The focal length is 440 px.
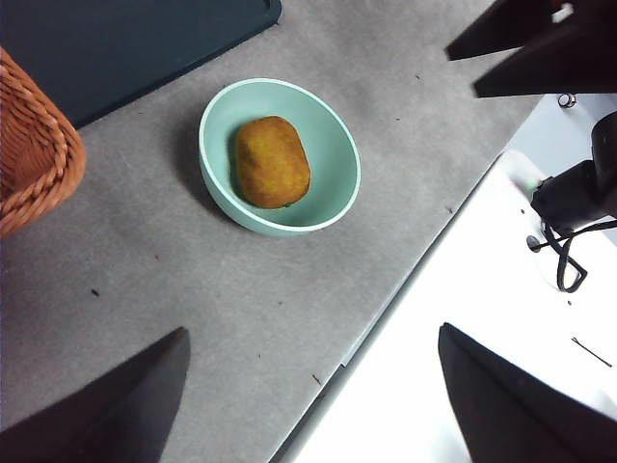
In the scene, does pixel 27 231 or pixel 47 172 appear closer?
pixel 47 172

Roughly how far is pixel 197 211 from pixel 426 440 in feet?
0.80

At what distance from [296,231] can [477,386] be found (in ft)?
0.66

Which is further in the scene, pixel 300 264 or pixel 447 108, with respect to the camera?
pixel 447 108

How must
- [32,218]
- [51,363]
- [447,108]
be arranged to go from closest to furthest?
1. [32,218]
2. [51,363]
3. [447,108]

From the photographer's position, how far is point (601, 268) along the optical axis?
502mm

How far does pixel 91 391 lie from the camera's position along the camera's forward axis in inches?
3.44

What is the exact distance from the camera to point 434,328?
0.37 meters

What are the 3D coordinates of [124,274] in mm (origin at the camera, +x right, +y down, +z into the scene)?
(-124, 27, 285)

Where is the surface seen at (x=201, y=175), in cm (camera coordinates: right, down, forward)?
(-8.8, -4.4, 33.5)

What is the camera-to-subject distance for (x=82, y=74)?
1.043ft

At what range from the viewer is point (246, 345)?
0.989ft

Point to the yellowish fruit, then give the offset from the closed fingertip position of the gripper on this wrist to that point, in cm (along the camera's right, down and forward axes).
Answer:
[273,161], offset (-3.1, -8.0, 19.0)

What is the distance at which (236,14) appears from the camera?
1.318 feet

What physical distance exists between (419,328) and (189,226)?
0.20 meters

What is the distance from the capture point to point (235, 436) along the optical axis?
278mm

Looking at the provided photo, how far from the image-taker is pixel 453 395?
11.0 centimetres

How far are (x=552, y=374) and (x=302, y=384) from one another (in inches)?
10.08
